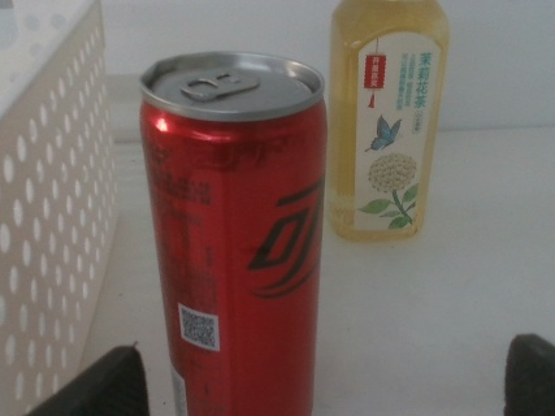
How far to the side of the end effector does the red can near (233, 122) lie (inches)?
0.9in to the left, approximately.
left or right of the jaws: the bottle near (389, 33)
Right, no doubt.
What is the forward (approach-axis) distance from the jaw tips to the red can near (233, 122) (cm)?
Looks like 5.4cm.
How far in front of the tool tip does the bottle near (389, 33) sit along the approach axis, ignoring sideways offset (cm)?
20.3cm more.
